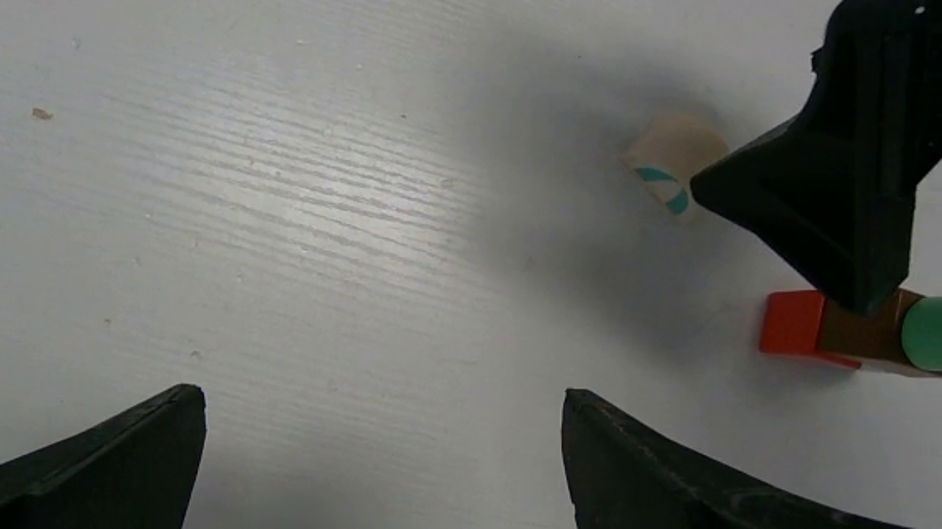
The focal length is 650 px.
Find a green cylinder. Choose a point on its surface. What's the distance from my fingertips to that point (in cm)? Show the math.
Where the fingertips would meet: at (379, 402), depth ≈ 14.9 cm
Green cylinder: at (921, 323), depth ≈ 24.7 cm
Forward = object depth - fingertip depth = 24.7 - 14.9 = 9.8 cm
Right of the fingertips ≈ 20.6 cm
Down from the fingertips ≈ -1.9 cm
Distance = sqrt(forward^2 + right^2 + down^2) = sqrt(9.8^2 + 20.6^2 + (-1.9)^2) = 22.9 cm
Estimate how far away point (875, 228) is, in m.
0.168
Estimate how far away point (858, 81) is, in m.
0.140
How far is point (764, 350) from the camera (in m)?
0.301
